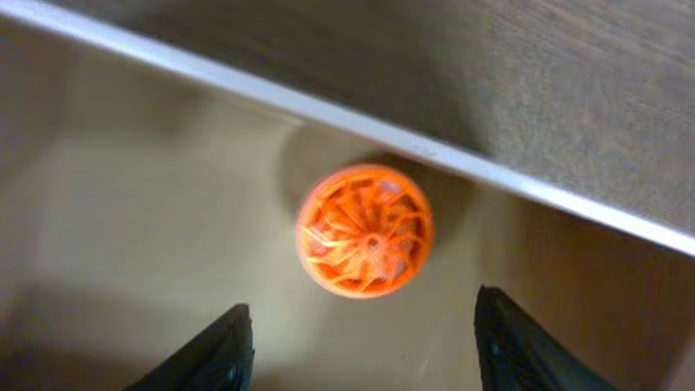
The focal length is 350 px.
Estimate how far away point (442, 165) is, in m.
0.157
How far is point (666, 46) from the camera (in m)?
0.156
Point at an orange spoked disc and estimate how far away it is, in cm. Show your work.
Location: (365, 215)
Edge pixels: (297, 231), (432, 231)
Span in the image = 432 - 297 = 135 px
Real span ~ 5.4 cm
Distance = focal length * real span / span in the image = 350 * 5.4 / 135 = 14.0 cm
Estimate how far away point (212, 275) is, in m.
0.158
